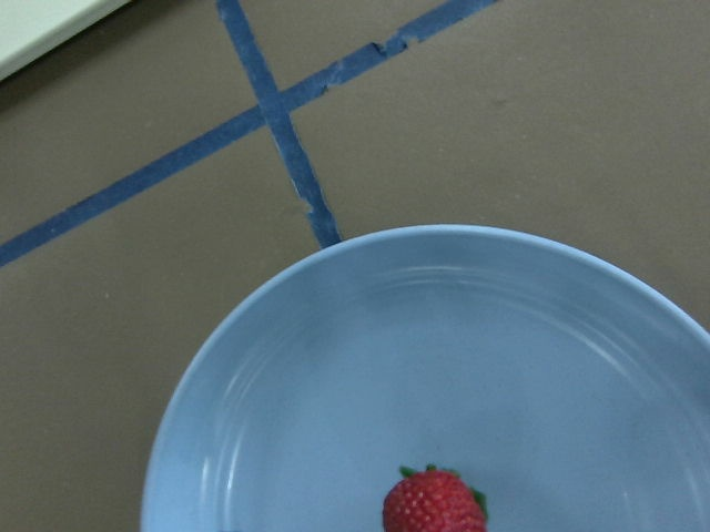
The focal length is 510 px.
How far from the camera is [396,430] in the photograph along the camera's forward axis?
0.18 m

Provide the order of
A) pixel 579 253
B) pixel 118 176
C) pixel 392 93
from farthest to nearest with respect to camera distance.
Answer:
pixel 118 176
pixel 392 93
pixel 579 253

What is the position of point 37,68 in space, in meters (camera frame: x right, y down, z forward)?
(-0.150, -0.093, 0.241)

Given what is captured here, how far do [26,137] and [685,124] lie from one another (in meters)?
0.27

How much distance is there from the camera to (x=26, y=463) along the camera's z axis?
0.22 meters

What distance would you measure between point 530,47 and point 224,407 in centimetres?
17.5

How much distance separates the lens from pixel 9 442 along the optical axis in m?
0.22

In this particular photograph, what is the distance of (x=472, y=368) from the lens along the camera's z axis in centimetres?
17.9

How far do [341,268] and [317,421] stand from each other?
0.191 feet

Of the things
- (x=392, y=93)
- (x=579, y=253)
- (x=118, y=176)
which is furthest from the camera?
(x=118, y=176)

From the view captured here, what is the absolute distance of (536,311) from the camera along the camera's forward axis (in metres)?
0.17

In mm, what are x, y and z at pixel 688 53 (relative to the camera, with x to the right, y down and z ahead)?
(116, -73, 178)

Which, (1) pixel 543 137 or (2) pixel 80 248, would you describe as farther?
(2) pixel 80 248

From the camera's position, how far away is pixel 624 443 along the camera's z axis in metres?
0.16

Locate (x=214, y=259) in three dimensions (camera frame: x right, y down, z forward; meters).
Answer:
(-0.058, -0.002, 0.209)

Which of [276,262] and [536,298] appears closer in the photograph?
[536,298]

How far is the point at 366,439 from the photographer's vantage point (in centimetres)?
18.4

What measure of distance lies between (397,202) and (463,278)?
0.04 metres

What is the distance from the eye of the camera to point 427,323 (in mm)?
183

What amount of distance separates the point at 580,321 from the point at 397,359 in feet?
0.21

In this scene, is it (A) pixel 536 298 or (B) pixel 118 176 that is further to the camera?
(B) pixel 118 176

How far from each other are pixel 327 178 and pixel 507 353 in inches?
3.69

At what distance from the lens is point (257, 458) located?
0.19 meters
